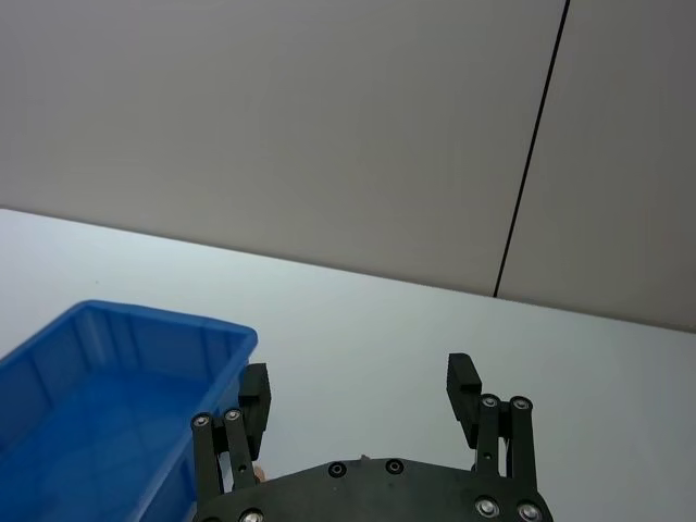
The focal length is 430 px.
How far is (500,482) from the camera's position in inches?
3.86

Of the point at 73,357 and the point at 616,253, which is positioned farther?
the point at 616,253

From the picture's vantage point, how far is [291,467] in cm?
33.8

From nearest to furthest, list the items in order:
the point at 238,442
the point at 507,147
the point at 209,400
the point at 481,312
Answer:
1. the point at 238,442
2. the point at 209,400
3. the point at 507,147
4. the point at 481,312

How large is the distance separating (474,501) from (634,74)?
0.463 m

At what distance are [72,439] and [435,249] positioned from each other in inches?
16.80

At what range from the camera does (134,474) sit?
0.324m

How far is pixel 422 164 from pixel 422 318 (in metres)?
0.181

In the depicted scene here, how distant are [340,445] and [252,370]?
23.2 centimetres

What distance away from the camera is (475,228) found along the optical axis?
0.524m

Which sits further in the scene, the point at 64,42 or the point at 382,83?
the point at 64,42

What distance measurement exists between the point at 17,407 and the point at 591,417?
488 millimetres

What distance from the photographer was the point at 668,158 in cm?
43.1

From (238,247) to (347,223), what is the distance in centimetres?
17.3

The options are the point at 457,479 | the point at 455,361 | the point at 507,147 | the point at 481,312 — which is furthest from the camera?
the point at 481,312

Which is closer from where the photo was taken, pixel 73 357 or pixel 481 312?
pixel 73 357

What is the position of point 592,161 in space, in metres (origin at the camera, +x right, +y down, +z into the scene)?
(0.262, -0.107, 0.453)

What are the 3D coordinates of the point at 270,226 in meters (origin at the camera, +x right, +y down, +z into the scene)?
(-0.107, -0.049, 0.601)

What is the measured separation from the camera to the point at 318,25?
0.469 meters

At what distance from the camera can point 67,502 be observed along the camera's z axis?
30.2 cm

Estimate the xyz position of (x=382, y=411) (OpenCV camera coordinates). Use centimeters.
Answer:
(3.3, 13.7, 39.0)

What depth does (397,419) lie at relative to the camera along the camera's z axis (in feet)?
1.257

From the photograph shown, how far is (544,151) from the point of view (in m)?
0.463
